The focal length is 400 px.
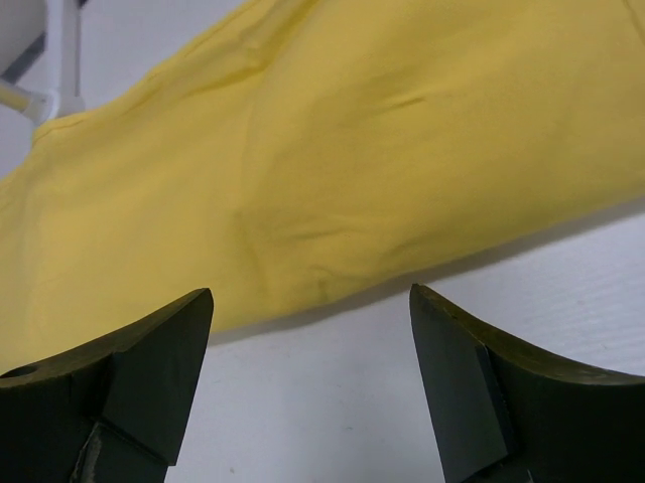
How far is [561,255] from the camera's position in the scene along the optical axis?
0.565 feet

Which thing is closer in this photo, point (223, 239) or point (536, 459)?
point (536, 459)

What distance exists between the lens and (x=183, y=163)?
0.982 ft

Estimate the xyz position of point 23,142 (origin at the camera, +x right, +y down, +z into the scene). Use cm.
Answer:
(-38.0, -12.9, 49.7)

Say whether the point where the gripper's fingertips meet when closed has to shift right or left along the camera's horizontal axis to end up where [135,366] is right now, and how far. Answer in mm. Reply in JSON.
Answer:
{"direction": "left", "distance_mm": 38}

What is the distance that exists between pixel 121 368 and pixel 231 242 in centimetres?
16.7

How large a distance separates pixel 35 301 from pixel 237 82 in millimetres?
274

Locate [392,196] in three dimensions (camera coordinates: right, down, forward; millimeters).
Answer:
(31, -22, 182)

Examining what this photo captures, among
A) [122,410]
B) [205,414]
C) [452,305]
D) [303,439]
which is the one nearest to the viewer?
[122,410]

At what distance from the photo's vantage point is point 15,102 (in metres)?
0.398

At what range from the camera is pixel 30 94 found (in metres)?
0.411

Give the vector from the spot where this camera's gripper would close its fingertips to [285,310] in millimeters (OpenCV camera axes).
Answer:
(-16, 16, 65)

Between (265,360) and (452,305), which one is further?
(265,360)

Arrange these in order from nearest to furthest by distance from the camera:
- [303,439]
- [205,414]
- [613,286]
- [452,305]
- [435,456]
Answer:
[452,305]
[613,286]
[435,456]
[303,439]
[205,414]

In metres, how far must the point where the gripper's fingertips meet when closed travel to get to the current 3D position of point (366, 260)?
0.049

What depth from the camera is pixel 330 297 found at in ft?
0.660

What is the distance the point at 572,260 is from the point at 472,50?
0.101 metres

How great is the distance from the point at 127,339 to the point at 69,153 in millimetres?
366

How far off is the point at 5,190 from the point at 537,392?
1.975 ft

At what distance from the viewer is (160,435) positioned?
10.2cm

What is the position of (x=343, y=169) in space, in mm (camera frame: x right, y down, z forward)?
(9, -36, 193)

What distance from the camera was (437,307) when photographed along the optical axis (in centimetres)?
11.7

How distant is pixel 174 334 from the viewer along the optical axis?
4.41 inches

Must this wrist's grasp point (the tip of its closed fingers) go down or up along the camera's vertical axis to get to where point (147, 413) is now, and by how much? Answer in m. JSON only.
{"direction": "down", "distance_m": 0.022}

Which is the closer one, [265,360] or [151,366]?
[151,366]

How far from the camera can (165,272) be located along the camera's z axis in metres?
0.275

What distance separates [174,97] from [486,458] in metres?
0.330
